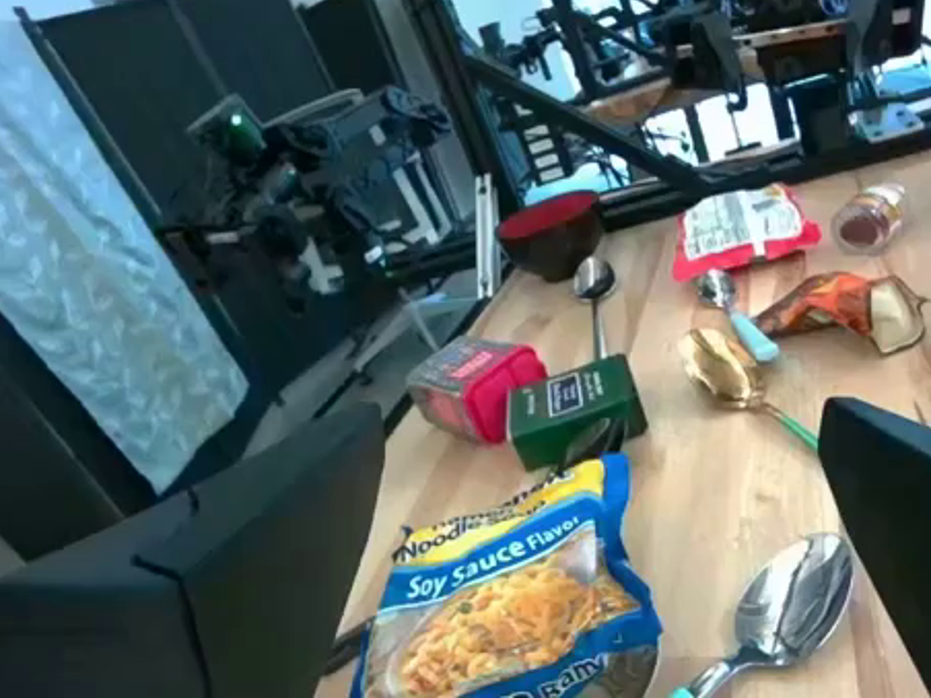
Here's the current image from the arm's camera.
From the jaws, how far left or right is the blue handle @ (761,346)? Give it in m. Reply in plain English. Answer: The side offset from the fingertips to the blue handle @ (761,346) works out to 0.116 meters to the right.
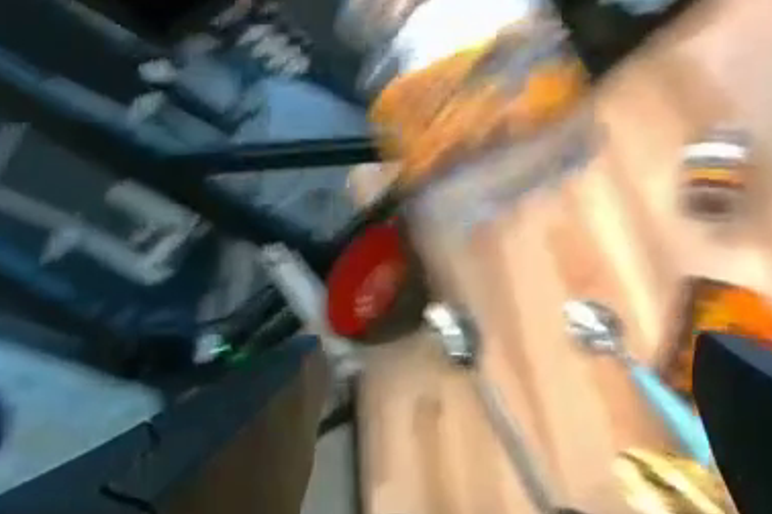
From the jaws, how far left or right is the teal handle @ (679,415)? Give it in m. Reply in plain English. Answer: The side offset from the fingertips to the teal handle @ (679,415) works out to 0.116 meters to the right.
